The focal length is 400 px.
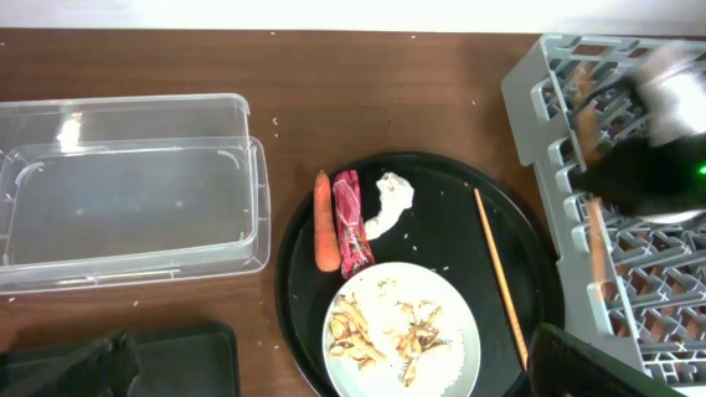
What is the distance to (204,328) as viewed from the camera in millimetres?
452

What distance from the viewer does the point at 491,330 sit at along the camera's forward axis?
508mm

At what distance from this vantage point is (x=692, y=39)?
2.660 feet

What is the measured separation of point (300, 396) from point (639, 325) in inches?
17.20

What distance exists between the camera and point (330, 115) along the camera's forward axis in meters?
0.604

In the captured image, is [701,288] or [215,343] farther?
[701,288]

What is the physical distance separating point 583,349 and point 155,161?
54.9cm

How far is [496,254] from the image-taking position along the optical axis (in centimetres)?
54.9

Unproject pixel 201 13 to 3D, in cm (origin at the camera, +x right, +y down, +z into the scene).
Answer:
(-23.2, -28.4, 60.9)

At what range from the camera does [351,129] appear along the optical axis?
0.600 metres

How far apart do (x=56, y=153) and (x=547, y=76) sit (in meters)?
0.668

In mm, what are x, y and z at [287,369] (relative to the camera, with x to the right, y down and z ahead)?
(-76, 196, 455)

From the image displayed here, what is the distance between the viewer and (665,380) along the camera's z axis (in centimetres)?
50.3

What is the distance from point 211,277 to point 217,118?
20.0 cm

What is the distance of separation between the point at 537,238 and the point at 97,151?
23.58 inches

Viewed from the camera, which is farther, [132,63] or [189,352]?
[132,63]

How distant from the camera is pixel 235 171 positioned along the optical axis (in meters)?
0.539

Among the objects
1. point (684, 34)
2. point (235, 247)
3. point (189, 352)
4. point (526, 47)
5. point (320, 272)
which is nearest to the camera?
point (235, 247)

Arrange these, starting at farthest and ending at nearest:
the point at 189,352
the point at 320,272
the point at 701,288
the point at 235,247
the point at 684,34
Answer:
1. the point at 684,34
2. the point at 701,288
3. the point at 320,272
4. the point at 189,352
5. the point at 235,247

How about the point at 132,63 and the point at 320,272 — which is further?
the point at 132,63

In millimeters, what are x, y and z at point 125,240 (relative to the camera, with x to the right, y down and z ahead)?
(-279, 51, 481)

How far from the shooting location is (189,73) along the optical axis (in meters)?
0.596

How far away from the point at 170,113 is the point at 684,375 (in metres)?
0.716
